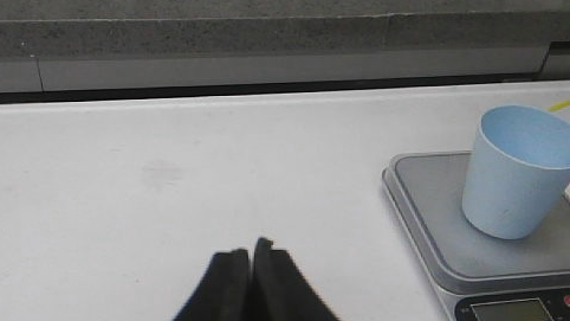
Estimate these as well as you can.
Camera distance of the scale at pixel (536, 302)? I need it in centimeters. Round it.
43 centimeters
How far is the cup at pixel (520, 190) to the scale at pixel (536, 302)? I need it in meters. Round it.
0.09 meters
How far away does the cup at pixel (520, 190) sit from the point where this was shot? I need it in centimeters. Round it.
41 centimeters
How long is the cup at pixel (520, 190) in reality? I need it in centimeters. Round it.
10 centimeters
